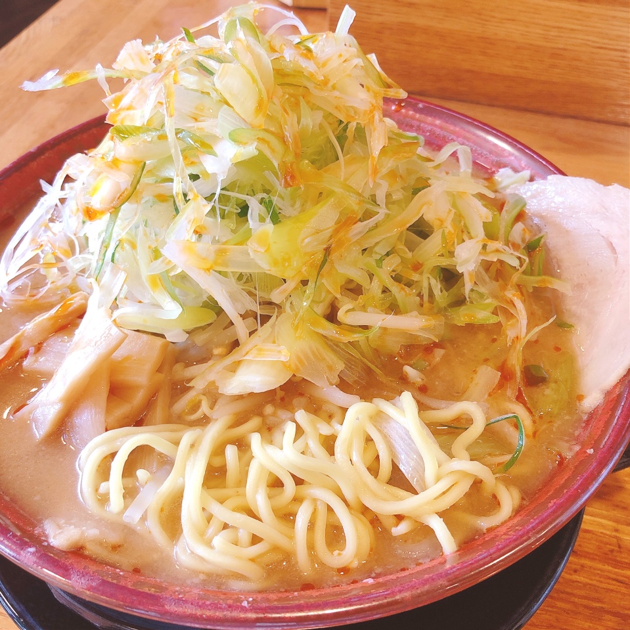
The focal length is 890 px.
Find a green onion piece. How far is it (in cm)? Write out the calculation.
Position in the image: (115, 218)
Endpoints: (94, 274), (144, 161)
Apparent size = sqrt((144 - 94)**2 + (274 - 161)**2) = 124 px
Actual size ~ 3.9 cm
Depth = focal length * actual size / apparent size = 890 * 3.9 / 124 = 28.0 cm
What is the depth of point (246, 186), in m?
0.27
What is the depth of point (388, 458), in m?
0.26
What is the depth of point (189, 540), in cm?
24.6
